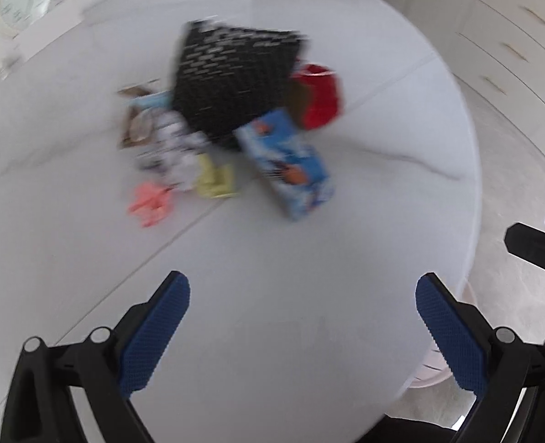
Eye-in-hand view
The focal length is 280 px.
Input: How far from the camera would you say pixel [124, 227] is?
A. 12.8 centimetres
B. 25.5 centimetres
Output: B.
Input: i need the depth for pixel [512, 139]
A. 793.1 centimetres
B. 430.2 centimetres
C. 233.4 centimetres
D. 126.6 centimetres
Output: D.
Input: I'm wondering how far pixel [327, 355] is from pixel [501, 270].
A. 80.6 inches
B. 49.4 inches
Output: B.
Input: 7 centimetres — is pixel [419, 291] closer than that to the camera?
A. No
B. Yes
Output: A.
